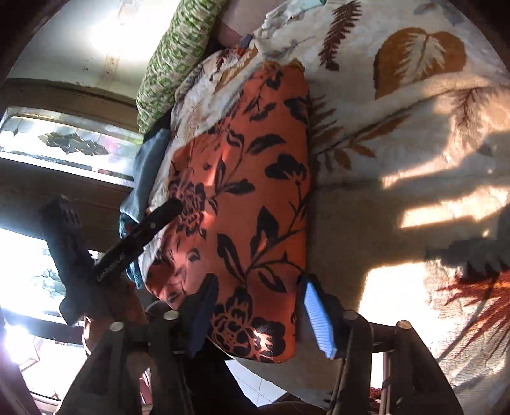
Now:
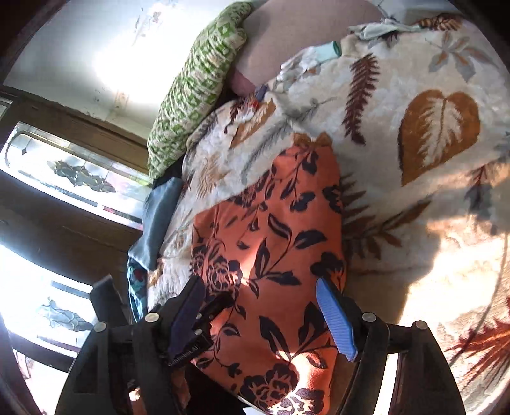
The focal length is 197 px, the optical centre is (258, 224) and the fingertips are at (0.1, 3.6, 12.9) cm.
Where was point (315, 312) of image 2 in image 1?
[269, 218]
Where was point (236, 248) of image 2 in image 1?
[202, 170]
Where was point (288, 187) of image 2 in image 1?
[251, 103]
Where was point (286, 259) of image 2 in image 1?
[241, 167]
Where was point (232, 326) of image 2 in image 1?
[195, 251]
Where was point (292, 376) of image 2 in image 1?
[249, 302]
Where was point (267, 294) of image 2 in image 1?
[224, 208]
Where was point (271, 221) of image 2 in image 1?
[230, 135]
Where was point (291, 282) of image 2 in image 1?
[245, 190]
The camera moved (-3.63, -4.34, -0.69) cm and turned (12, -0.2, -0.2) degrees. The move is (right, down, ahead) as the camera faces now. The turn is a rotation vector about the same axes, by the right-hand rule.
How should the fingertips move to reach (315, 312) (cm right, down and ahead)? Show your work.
Same point in image 1: (269, 218)
Lens distortion: too large to triangulate
Estimated depth ≈ 13.4 cm
Right of the camera ≈ 4.3 cm
Down from the camera ≈ 6.6 cm
From the fingertips = (right, down, depth) - fingertips = (4.3, 6.6, 13.4) - (0.1, 3.6, 12.9) = (4.2, 3.0, 0.5) cm
If I closed now, would that point be between the fingertips? no
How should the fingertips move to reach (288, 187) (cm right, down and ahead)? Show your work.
Same point in image 1: (251, 103)
Lens distortion: too large to triangulate
Estimated depth ≈ 19.5 cm
Right of the camera = (x - centre x) * depth / focal length = (288 - 258) * 19.5 / 197 = 3.0 cm
Down from the camera = (y - centre y) * depth / focal length = (187 - 224) * 19.5 / 197 = -3.7 cm
From the fingertips = (right, down, depth) - fingertips = (3.0, -3.7, 19.5) - (0.1, 3.6, 12.9) = (2.9, -7.3, 6.6) cm
If I closed now, would that point be between the fingertips? no
